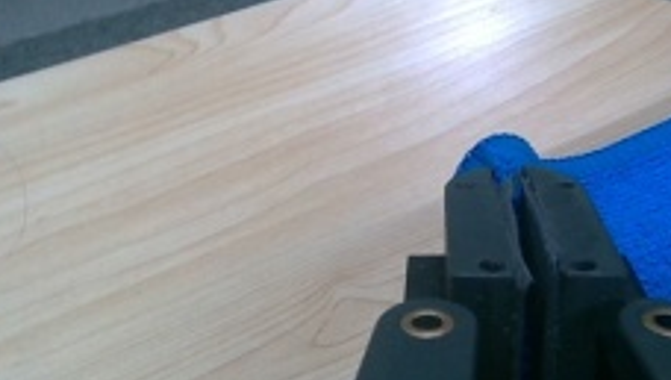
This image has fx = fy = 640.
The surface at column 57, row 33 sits 1302 millimeters from the camera.
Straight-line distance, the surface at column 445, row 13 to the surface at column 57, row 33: 1152 millimeters.
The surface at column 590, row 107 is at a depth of 272 millimeters.
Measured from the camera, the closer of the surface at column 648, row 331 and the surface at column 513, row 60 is the surface at column 648, row 331.
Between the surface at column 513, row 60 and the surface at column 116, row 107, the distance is 181 millimeters.
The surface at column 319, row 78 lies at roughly 300 millimeters from the camera.
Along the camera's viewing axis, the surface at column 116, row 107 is 299 millimeters out.
